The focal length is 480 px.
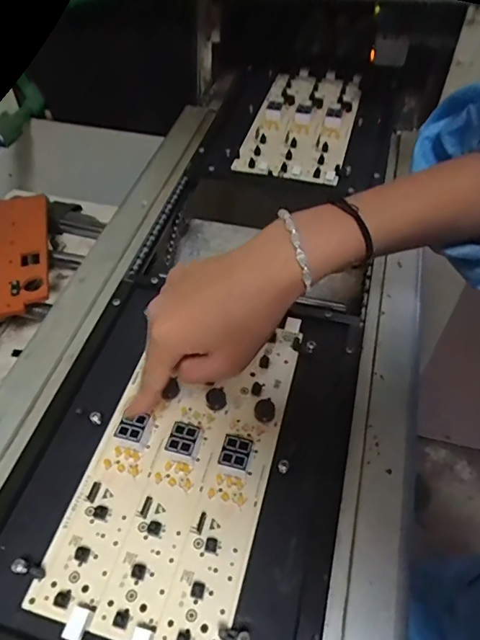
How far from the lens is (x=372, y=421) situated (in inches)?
14.37

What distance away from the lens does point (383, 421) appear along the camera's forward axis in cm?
36.3

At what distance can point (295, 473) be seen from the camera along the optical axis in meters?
0.349

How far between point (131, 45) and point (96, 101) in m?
0.131

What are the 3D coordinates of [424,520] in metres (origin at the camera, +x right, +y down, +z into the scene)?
(0.404, 0.439, 1.042)

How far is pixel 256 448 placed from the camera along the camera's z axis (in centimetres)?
36.4

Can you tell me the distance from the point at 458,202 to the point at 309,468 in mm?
209

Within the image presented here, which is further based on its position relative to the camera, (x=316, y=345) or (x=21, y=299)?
(x=21, y=299)

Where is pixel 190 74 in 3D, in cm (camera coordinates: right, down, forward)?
(-7.1, -35.3, 68.3)

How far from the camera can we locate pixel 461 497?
42.19 inches

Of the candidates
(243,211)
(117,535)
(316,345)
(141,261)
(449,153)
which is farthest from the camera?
(243,211)

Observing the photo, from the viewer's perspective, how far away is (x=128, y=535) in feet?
1.074

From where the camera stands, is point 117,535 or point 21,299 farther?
point 21,299

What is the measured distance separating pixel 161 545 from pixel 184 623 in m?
0.048

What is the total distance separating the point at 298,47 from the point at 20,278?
0.536 meters

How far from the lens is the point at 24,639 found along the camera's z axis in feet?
0.937

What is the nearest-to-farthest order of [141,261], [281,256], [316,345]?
[281,256] → [316,345] → [141,261]

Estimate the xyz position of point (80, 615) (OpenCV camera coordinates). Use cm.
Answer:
(-9.8, 18.1, 29.1)

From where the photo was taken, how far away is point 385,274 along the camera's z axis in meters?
0.458

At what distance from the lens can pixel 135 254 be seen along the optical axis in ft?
1.647

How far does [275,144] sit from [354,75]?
0.194m

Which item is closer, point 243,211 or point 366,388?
point 366,388

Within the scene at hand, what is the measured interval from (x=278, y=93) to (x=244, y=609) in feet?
2.109
